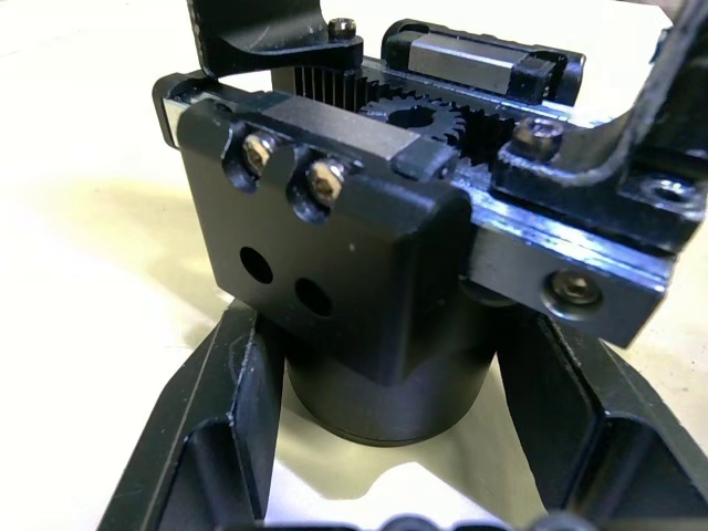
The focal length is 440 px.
Are the camera and pixel (96, 410) separated by more than 8 inches? No.
Measured from the camera, is pixel (76, 187) farther than pixel (273, 74)? Yes.
Which of pixel (670, 376) and pixel (352, 414) is at the front, depth-wise? Reply in plain English. Pixel (352, 414) is nearer the lens.
